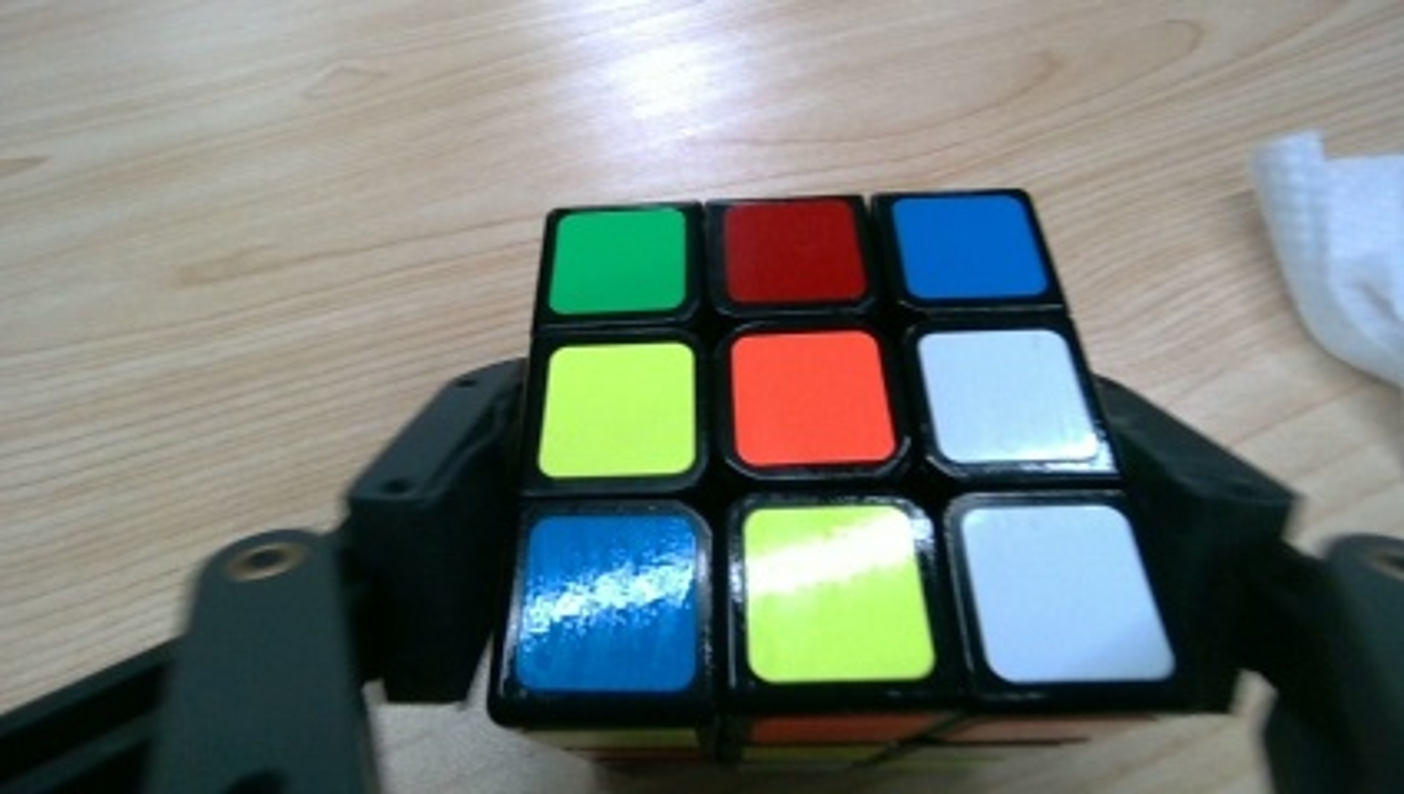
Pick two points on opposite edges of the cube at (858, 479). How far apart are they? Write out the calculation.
True size ≈ 5.3 cm
Edge pixels: (515, 494), (1121, 468)
Size in pixels = √((1121 - 515)² + (494 - 468)²) = 607 px
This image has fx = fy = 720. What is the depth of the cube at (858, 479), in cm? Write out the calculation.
Distance = focal length × true size / size in pixels = 720 × 5.3 / 607 = 6.3 cm
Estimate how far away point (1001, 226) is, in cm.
7.6
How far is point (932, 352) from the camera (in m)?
0.068
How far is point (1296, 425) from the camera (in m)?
0.129
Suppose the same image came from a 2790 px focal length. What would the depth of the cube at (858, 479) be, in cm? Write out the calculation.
Distance = focal length × true size / size in pixels = 2790 × 5.3 / 607 = 24.4 cm
